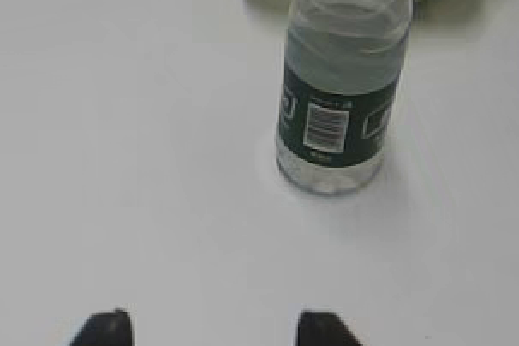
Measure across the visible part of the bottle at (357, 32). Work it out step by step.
Physical size ≈ 5.4 cm
Edge pixels: (290, 19), (404, 42)
Size in the image = √((404 - 290)² + (42 - 19)²) = 116 px
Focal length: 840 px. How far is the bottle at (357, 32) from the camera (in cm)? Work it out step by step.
Distance from the camera = focal length · physical size / size in the image = 840 · 5.4 / 116 = 39.1 cm
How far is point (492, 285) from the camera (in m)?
0.421
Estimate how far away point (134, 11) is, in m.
0.577
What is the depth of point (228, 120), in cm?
50.2
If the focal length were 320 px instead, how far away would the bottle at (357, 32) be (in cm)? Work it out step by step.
Distance from the camera = focal length · physical size / size in the image = 320 · 5.4 / 116 = 14.9 cm
